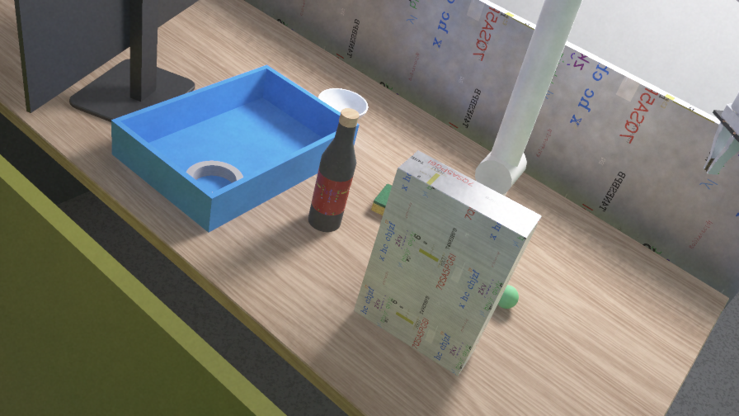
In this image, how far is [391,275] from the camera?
39.98 inches

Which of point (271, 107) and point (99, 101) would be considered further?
point (271, 107)

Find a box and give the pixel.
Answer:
(442,260)

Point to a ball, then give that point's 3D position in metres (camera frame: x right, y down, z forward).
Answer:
(509, 298), at (0.232, 0.150, 1.150)

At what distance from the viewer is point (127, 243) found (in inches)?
92.76

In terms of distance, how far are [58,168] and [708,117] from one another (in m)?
1.98

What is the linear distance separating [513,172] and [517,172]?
0.055 feet

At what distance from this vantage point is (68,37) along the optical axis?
3.673 feet

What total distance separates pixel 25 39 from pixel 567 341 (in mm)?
968

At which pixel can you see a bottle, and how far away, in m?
(335, 176), 1.143 m

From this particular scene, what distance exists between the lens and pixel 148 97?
139.5 centimetres

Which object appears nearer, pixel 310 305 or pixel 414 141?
pixel 310 305

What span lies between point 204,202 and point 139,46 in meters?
0.38

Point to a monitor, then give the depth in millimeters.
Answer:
[89, 43], 1183 millimeters

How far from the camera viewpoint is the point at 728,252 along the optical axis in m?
1.36

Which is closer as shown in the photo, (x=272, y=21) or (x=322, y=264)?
(x=322, y=264)

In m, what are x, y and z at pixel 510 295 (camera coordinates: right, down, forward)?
(0.235, 0.146, 1.150)

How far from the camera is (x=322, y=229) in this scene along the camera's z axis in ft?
4.00

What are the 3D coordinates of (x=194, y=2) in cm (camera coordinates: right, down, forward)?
(-38.0, -44.6, 150.2)

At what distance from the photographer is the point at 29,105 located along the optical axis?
1090mm

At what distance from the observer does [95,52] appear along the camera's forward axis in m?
1.21
